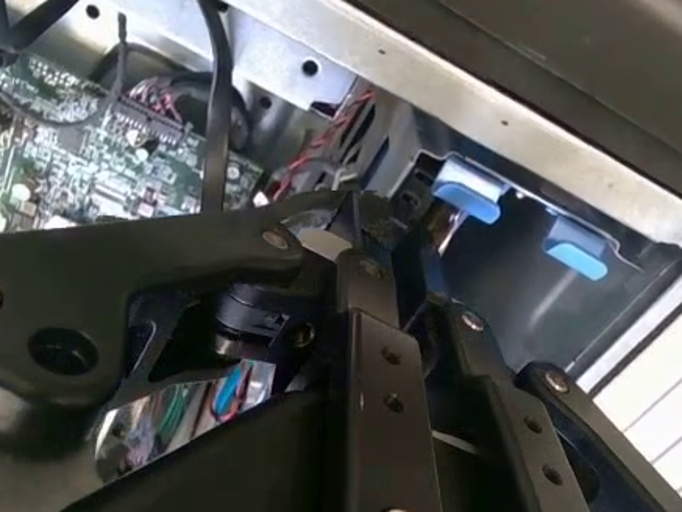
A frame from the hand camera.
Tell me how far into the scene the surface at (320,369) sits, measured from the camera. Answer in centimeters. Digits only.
9.5
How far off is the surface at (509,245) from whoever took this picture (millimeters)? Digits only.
228
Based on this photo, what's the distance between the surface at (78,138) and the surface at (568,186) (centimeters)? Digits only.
23.4
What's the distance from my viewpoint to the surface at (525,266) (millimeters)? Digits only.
216
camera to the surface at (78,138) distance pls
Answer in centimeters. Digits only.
28.7
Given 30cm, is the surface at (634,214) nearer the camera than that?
yes
